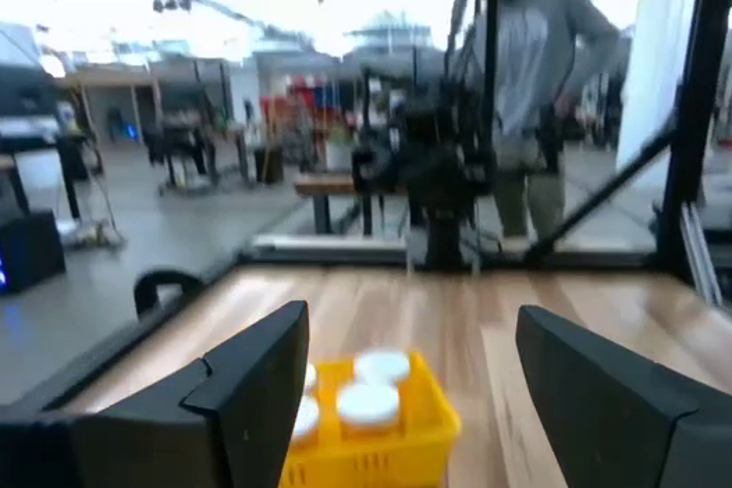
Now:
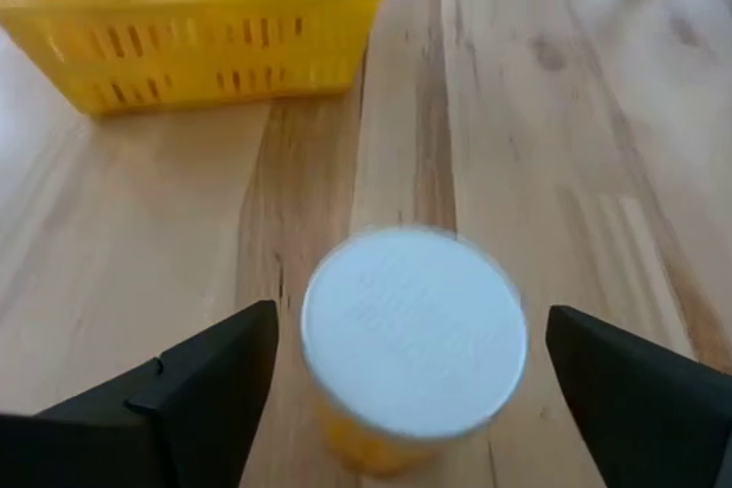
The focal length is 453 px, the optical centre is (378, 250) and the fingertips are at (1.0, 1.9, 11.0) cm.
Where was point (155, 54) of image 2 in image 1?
[312, 481]
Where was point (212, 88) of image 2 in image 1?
out of view
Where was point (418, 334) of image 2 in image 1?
out of view
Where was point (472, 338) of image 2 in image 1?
out of view
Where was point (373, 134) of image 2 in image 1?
out of view
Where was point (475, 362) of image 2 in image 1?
out of view
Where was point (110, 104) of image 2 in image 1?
out of view
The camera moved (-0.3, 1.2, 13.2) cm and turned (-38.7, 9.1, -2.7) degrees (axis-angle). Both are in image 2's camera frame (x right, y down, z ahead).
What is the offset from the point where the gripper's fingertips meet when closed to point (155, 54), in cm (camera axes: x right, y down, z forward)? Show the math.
Match in image 1: (312, 481)
Lens distortion: small
Corrected for the turn = (312, 481) rotated by (38.7, -9.1, 2.7) degrees = (240, 153)
Shift in y = 153 - 54 = 99 px
Pixels from centre = 153 - 250 = -97 px
Depth = (focal length * move down - pixels from centre * move ahead) / shift = (453 * 1.2 - (-97) * 13.2) / 99 = (543.6 - (-1280.4)) / 99 = 1824 / 99 = 18.4 cm
Right of the camera = (x - centre x) * depth / focal length = (155 - 378) * 18.4 / 453 = -9.1 cm
Down from the camera = (y - centre y) * depth / focal length = (54 - 250) * 18.4 / 453 = -8.0 cm
Offset = (right, down, depth) - fingertips = (-9.1, -8.0, 18.4) - (1.0, 1.9, 11.0) = (-10.1, -9.9, 7.4) cm
Between the fingers? no
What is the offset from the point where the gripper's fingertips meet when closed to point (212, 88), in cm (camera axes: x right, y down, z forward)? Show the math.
Match in image 1: out of view, so can't triangulate
Depth by eye: about 19.9 cm
Right of the camera = (x - centre x) * depth / focal length = (212 - 378) * 19.9 / 453 = -7.3 cm
Down from the camera = (y - centre y) * depth / focal length = (88 - 250) * 19.9 / 453 = -7.1 cm
Offset = (right, down, depth) - fingertips = (-7.3, -7.1, 19.9) - (1.0, 1.9, 11.0) = (-8.3, -9.0, 8.9) cm
Between the fingers? no
